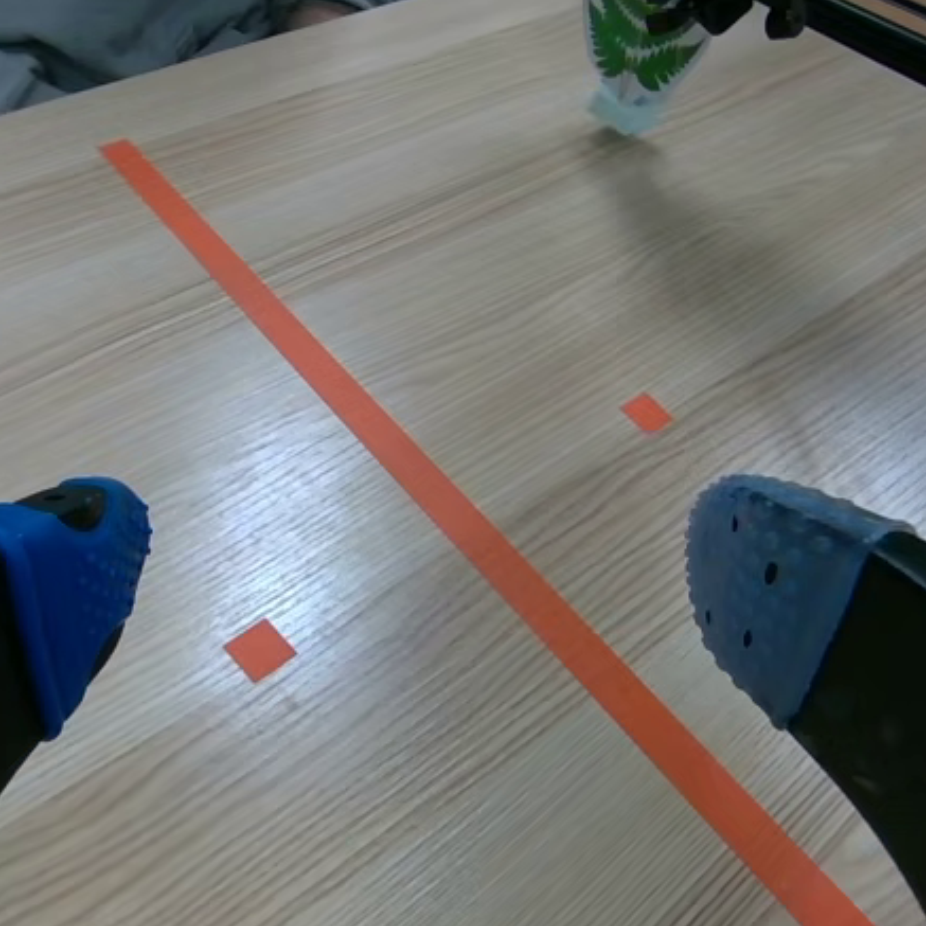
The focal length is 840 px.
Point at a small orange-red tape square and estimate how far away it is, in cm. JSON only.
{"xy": [263, 647], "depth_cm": 31.4}
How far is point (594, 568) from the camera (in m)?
0.340
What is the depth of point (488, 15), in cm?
60.0
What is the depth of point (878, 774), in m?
0.087
